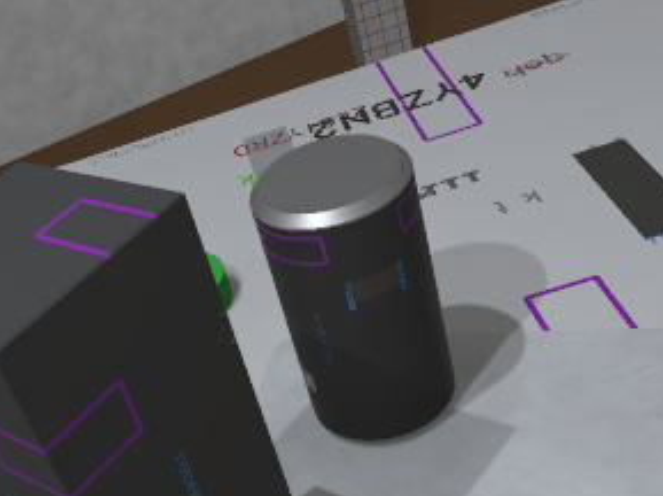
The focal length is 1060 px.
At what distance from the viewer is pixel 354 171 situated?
42.5cm

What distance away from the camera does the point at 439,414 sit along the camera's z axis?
47.1 cm

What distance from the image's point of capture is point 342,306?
42.5cm

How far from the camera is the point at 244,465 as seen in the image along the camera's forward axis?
1.055ft

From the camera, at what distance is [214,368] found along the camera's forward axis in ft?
0.992

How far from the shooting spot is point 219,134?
2.517ft

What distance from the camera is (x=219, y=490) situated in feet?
1.030

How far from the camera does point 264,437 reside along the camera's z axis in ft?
1.075

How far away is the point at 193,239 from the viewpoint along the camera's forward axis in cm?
28.7

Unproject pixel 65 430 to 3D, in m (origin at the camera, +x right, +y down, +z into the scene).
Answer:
(-0.067, 0.046, 0.260)
